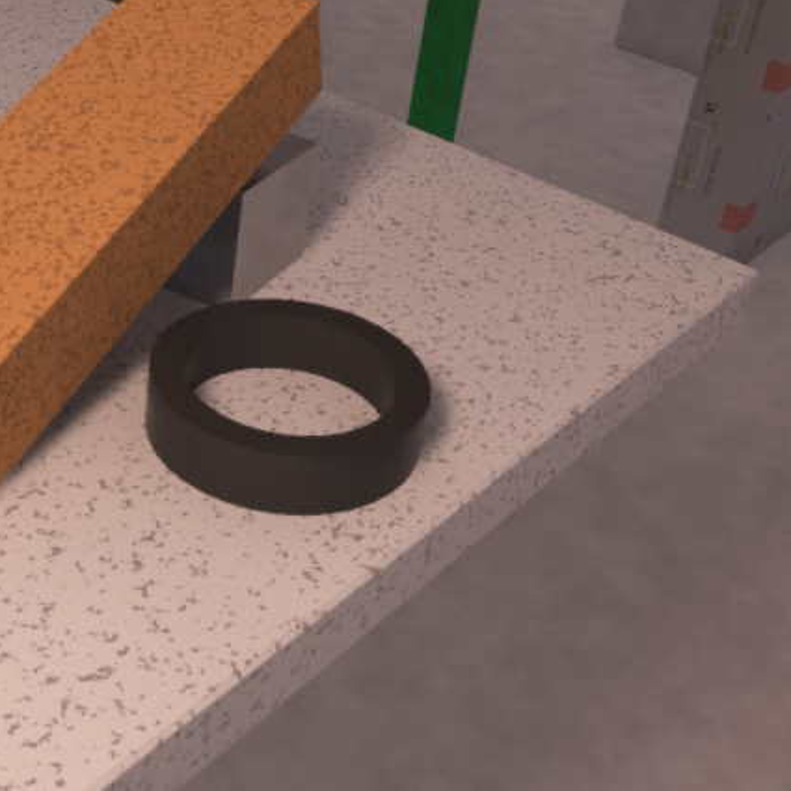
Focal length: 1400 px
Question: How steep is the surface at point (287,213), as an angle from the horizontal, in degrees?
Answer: 90°

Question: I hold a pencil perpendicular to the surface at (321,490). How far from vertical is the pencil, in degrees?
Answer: 90°

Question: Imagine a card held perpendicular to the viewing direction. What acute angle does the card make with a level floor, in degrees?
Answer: 57°

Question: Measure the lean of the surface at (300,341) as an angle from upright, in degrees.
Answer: 0°

